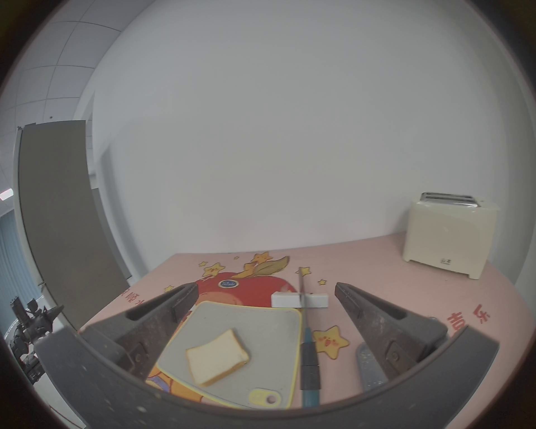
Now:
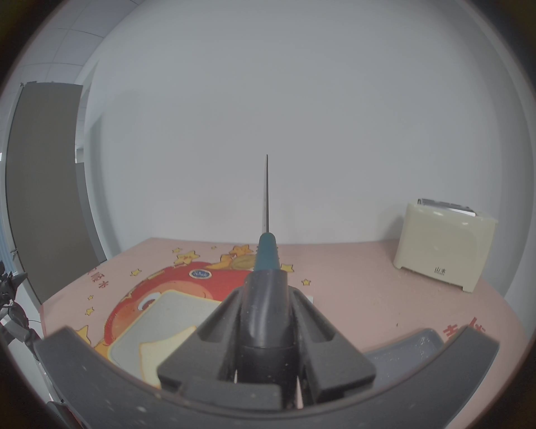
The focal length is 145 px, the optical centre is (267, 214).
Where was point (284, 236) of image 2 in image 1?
[298, 239]
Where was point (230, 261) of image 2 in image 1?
[253, 269]
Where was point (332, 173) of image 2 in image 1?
[337, 178]
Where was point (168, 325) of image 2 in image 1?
[208, 331]
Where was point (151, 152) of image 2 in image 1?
[165, 176]
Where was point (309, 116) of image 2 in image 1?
[308, 126]
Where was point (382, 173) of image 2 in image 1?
[384, 171]
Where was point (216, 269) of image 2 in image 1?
[242, 278]
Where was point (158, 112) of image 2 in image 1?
[165, 138]
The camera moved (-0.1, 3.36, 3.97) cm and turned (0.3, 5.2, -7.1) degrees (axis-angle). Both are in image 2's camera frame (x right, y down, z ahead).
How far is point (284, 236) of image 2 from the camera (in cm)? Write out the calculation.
In image 1: (298, 239)
Lens distortion: small
Corrected for the turn = (298, 239) rotated by (-0.3, -5.2, 7.1) degrees = (281, 242)
Shift in y = 242 - 236 = 6 px, too small to triangulate
Depth by eye ≈ 45.7 cm
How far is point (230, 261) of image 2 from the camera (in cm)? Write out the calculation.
In image 1: (253, 269)
Lens distortion: small
Corrected for the turn = (253, 269) rotated by (-0.3, -5.2, 7.1) degrees = (233, 268)
Shift in y = 268 - 261 = 7 px, too small to triangulate
Depth by eye ≈ 38.3 cm
